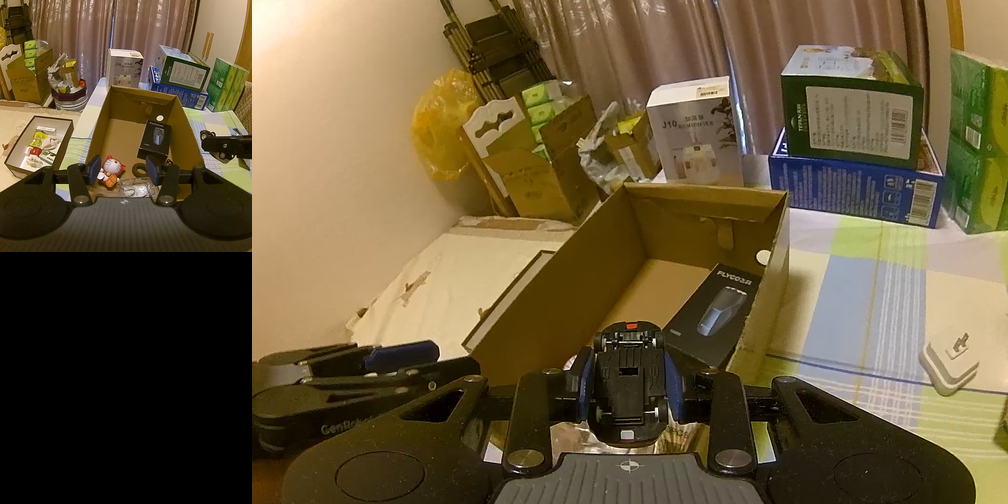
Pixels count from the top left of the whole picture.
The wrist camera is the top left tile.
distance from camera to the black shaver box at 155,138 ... 38.6 cm
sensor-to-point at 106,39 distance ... 127.2 cm
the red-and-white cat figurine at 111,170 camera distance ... 30.3 cm
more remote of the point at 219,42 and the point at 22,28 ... the point at 22,28
